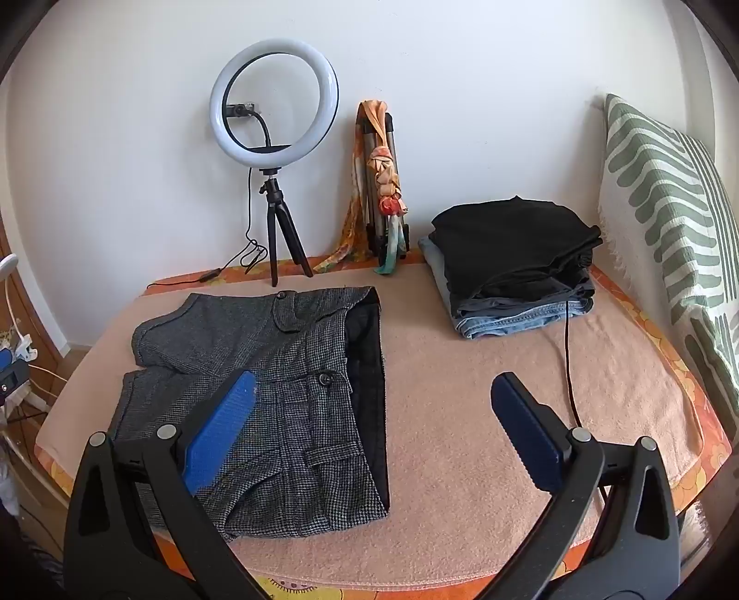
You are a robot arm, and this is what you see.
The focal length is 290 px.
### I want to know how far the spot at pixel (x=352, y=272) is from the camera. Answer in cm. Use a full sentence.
The camera's distance to the spot at pixel (x=352, y=272) comes out to 56.4 cm.

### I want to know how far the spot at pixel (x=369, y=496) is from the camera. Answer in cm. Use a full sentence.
The camera's distance to the spot at pixel (x=369, y=496) comes out to 19.2 cm.

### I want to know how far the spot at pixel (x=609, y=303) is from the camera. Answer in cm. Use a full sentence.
The camera's distance to the spot at pixel (x=609, y=303) comes out to 38.8 cm.

